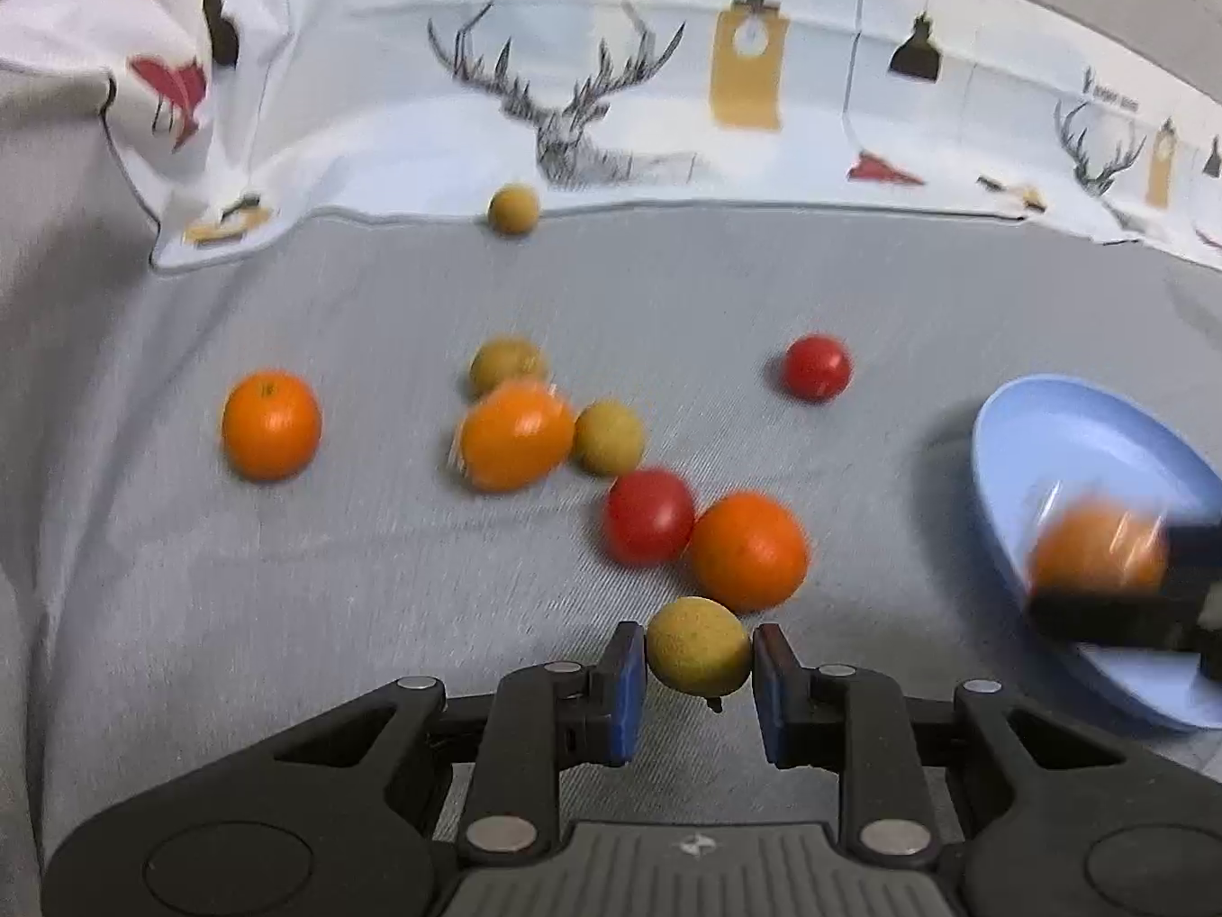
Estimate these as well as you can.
To end up at the small yellow fruit at [512, 205], does the orange at [747, 543] have to move farther from the camera or closer to it? farther
Which horizontal direction does the orange at [747, 543] take toward the small yellow fruit at [512, 205] in this image, right or left? left
Down or up in the picture: which way must the printed deer cloth at [592, 47] go to end up at the small yellow fruit at [512, 205]? down
would the yellow-green fruit at [698, 645] travel farther from the camera or closer to it on its way to the printed deer cloth at [592, 47]? farther
On the screen, to get to the printed deer cloth at [592, 47], which vertical direction does the orange at [747, 543] need to take? up
Is the orange at [747, 543] more than 2 cm in width? True or false? true
In screen terms, is the yellow-green fruit at [698, 645] up or down from the printed deer cloth at [592, 47]? down
Would a person carrying the yellow-green fruit at [698, 645] over to the small yellow fruit at [512, 205] have to move it toward the right or the left side of the photo? left
